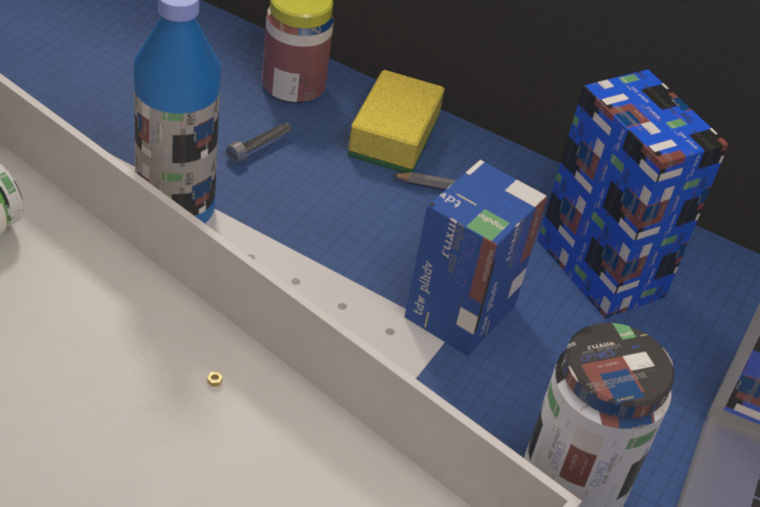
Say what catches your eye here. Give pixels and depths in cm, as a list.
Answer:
- bottle [178, 109]: 93.6 cm
- box [473, 256]: 90.1 cm

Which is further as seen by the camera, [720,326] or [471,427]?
[720,326]

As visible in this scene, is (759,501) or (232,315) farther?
(232,315)

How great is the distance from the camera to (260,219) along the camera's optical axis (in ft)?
3.44

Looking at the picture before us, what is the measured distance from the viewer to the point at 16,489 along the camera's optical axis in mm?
825

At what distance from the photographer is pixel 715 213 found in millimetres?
1217

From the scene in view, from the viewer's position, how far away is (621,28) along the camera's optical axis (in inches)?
45.41

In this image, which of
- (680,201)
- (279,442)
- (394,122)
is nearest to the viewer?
(279,442)

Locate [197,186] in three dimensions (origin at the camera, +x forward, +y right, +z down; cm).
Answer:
(99.7, -14.7, -5.4)

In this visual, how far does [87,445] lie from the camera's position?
85.7 cm

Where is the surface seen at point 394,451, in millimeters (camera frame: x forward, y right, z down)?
(887, 10, 141)

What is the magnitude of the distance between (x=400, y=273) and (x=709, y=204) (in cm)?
36.7

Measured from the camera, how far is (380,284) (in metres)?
1.01

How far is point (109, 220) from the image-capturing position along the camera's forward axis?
1.01 meters

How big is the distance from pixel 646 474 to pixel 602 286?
168mm

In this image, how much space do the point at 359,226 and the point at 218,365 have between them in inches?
7.81

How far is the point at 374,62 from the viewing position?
1.33 m

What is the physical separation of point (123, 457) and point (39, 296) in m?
0.17
